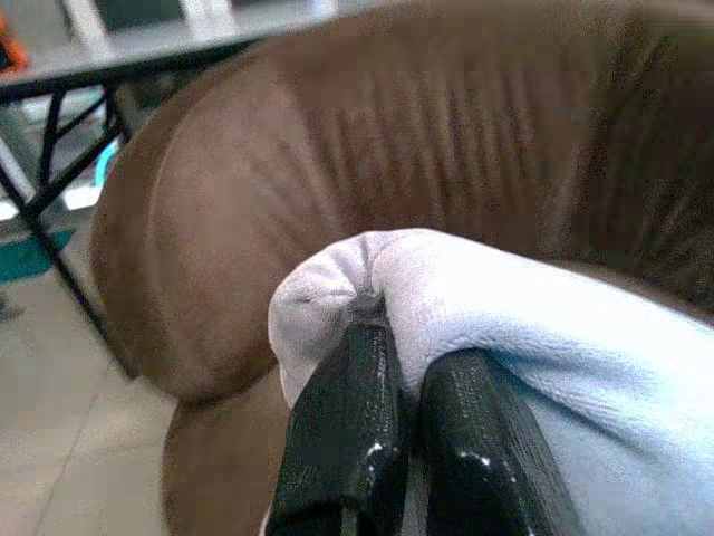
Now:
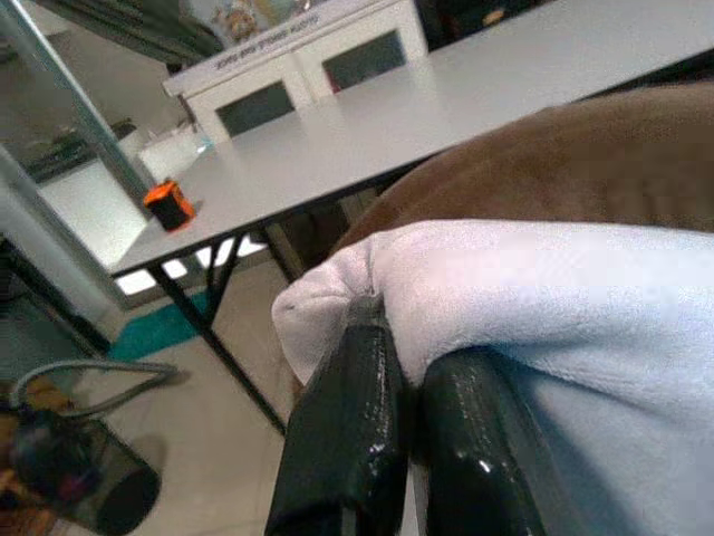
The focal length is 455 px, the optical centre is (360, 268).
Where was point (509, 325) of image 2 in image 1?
moved
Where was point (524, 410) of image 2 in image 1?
on the gripper
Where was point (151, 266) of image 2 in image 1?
out of view
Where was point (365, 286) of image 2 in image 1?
moved
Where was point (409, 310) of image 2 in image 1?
moved
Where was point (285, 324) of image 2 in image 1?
moved
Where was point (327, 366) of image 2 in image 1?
on the gripper
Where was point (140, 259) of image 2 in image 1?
out of view
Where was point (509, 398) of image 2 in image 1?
on the gripper
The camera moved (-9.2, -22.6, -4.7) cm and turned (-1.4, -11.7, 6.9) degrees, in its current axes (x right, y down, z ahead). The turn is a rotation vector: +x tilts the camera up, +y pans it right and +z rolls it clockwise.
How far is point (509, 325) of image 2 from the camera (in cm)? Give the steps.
Match in image 1: it moved, so can't triangulate
Depth by eye ≈ 7.0 cm
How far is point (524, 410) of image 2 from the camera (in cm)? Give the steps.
Match in image 1: it moves with the camera, so can't triangulate
Depth by eye ≈ 6.3 cm
